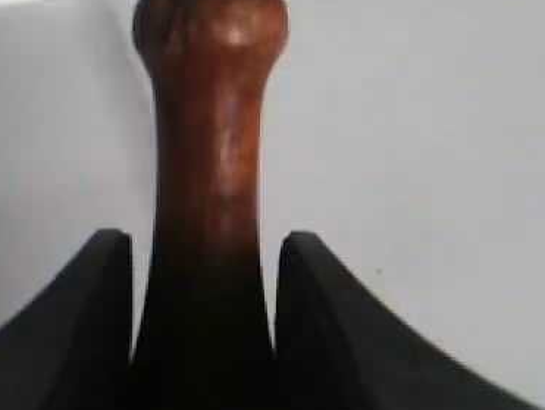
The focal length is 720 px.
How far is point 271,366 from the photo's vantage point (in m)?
0.11

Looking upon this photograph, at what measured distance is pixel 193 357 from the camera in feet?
0.35

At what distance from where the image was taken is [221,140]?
111mm

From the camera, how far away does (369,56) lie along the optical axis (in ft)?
1.02

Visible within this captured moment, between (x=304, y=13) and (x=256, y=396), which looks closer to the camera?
(x=256, y=396)

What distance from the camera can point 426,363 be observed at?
0.266 feet

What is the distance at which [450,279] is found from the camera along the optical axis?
0.28 metres

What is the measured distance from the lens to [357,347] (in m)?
0.08

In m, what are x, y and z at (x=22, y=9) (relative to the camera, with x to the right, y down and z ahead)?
(-0.095, -0.074, 0.264)

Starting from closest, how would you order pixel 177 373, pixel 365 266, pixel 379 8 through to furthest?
pixel 177 373 < pixel 365 266 < pixel 379 8

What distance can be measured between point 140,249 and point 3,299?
0.159 feet

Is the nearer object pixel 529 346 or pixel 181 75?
pixel 181 75

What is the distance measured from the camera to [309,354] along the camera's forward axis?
0.315ft

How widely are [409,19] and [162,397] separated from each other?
259 mm

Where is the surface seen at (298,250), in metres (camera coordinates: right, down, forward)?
(0.004, 0.007, 0.110)

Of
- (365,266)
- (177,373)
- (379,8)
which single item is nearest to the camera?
(177,373)

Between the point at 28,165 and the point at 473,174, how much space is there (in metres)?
0.18

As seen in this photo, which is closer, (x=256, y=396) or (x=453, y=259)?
(x=256, y=396)

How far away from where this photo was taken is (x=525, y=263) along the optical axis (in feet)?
0.99

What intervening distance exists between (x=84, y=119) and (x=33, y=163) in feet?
0.08

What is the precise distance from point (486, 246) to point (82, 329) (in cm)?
23.7

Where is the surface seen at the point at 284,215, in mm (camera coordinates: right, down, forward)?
(4, 4, 271)

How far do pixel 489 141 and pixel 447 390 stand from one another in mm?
258
